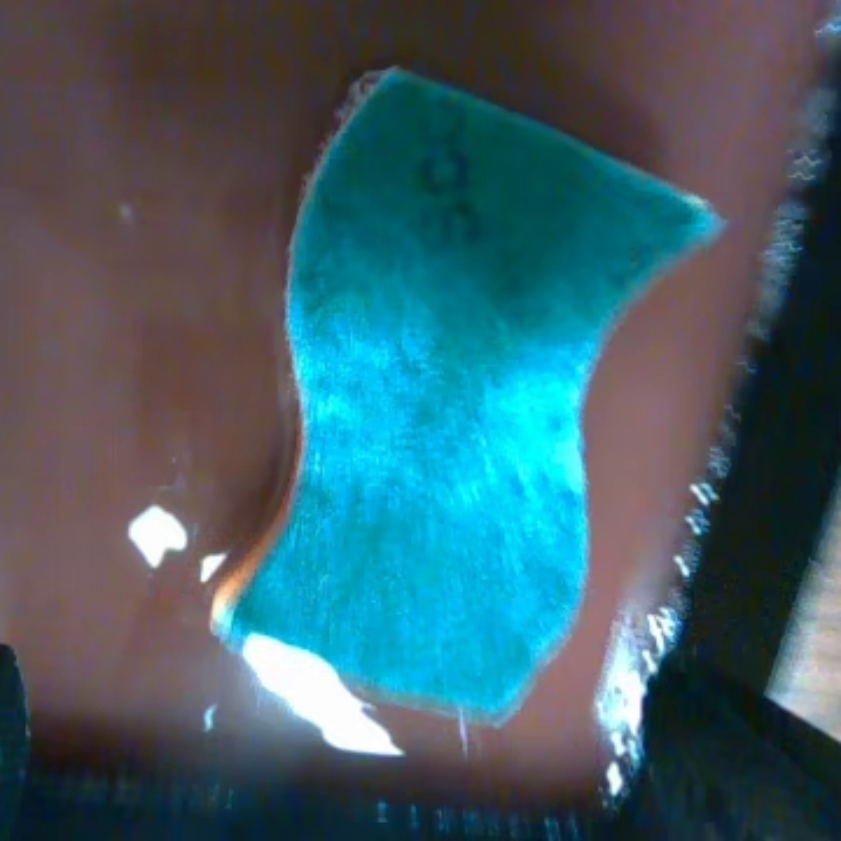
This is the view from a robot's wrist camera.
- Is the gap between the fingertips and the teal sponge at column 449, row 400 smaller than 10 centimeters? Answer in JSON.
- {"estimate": true}
